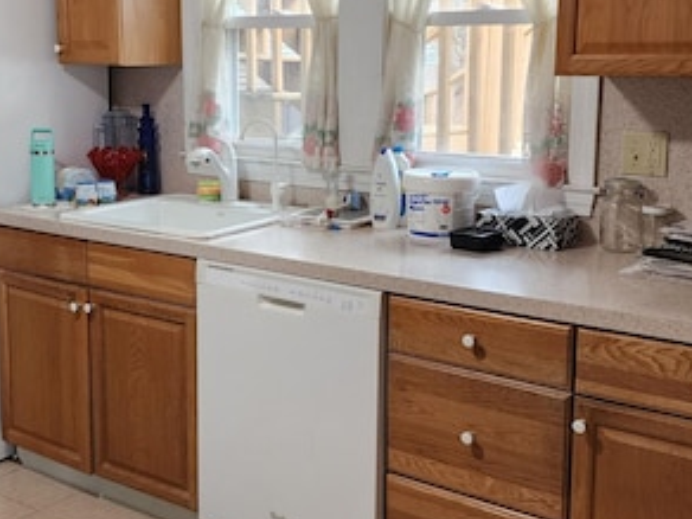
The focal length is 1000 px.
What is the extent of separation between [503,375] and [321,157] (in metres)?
1.16

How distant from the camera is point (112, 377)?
9.72ft

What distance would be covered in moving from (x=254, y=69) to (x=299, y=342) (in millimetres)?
1194

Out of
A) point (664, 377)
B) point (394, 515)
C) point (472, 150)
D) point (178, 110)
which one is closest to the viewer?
point (664, 377)

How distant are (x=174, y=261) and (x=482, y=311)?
93 centimetres

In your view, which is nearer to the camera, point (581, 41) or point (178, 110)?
point (581, 41)

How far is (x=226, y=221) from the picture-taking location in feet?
10.6

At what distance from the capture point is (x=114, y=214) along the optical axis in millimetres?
3216

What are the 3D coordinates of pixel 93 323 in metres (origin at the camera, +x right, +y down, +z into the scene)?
(-0.76, 0.19, 2.97)

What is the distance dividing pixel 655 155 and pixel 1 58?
2021 mm

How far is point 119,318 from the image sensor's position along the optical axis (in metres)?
2.90

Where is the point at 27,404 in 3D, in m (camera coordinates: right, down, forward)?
(-1.05, 0.48, 3.24)

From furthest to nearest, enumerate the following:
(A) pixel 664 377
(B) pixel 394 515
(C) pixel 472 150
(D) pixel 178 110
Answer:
1. (D) pixel 178 110
2. (C) pixel 472 150
3. (B) pixel 394 515
4. (A) pixel 664 377

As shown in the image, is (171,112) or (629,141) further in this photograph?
(171,112)

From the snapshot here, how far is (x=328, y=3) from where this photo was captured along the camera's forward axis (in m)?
3.03

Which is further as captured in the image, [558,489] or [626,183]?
[626,183]

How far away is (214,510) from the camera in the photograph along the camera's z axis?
2.78 meters

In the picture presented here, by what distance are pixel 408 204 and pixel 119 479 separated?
4.02ft

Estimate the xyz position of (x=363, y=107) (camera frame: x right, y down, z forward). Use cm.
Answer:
(5, -46, 302)

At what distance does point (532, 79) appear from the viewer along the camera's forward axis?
273 cm

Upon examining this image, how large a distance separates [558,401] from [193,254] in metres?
1.05

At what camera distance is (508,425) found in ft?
7.29

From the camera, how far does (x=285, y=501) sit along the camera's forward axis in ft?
8.59
